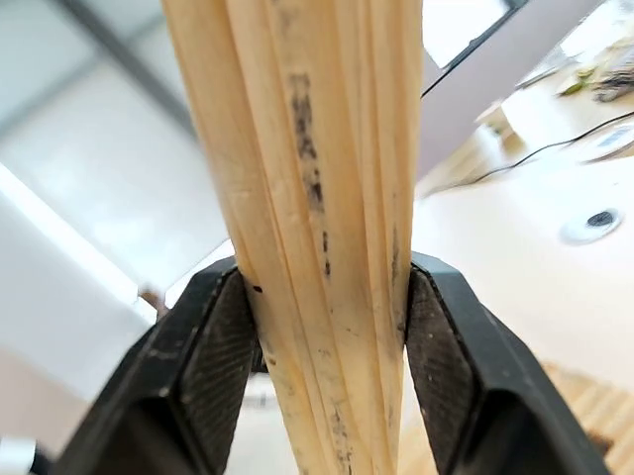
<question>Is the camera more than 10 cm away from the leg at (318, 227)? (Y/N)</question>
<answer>N.</answer>
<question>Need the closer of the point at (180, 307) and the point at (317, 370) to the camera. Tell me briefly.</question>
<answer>Pretty sure it's the point at (180, 307).</answer>
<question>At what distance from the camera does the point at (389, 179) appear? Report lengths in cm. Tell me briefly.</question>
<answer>6.4 cm or so.</answer>
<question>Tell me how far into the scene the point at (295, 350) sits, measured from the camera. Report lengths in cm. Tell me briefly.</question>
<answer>Its depth is about 8.2 cm.</answer>
